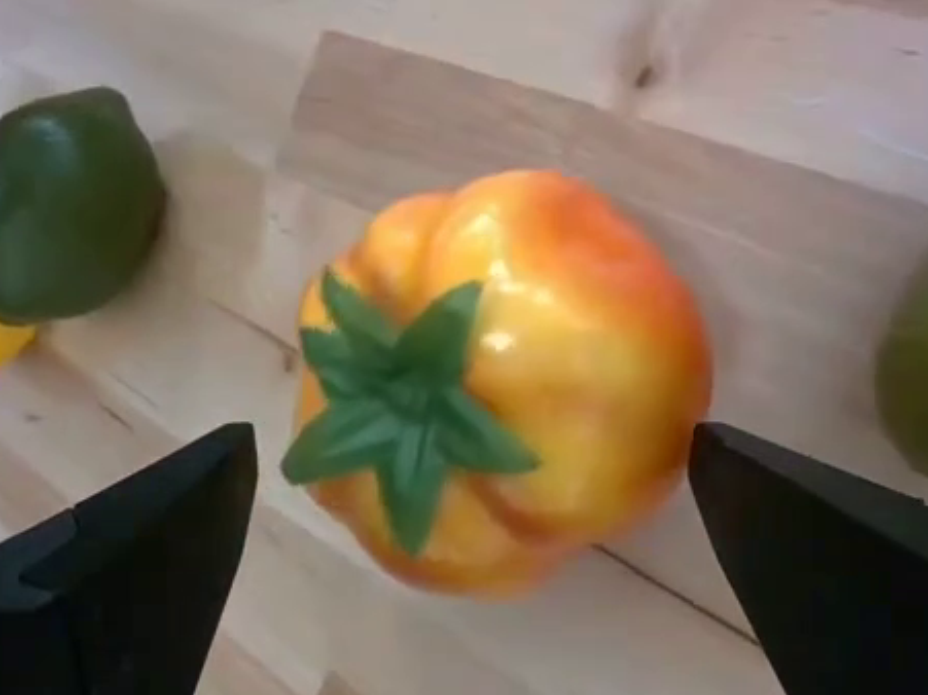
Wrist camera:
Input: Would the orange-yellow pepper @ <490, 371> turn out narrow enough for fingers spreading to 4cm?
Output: No
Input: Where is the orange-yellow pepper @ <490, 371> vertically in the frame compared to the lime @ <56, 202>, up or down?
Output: down
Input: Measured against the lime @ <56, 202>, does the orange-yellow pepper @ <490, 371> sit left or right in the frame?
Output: right
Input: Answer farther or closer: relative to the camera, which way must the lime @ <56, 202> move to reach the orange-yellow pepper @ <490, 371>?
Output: closer
